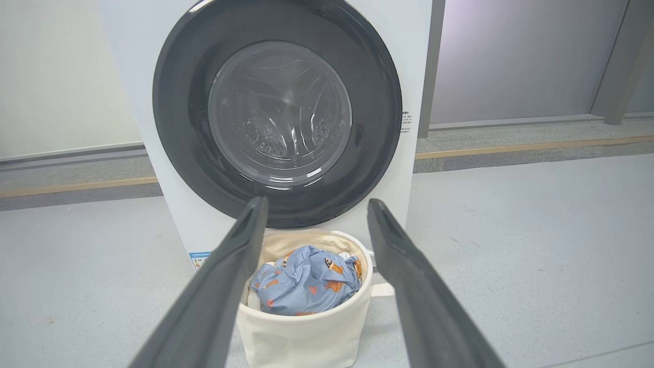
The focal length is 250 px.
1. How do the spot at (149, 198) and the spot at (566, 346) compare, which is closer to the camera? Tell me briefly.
The spot at (566, 346).
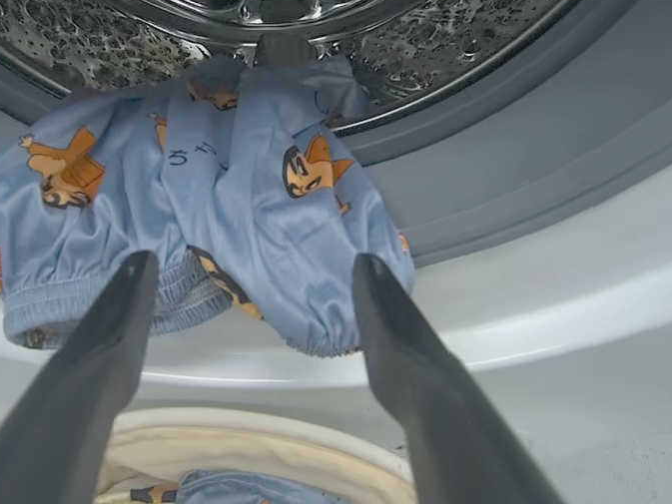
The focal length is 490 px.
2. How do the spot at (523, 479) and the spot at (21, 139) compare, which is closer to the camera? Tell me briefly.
The spot at (523, 479).
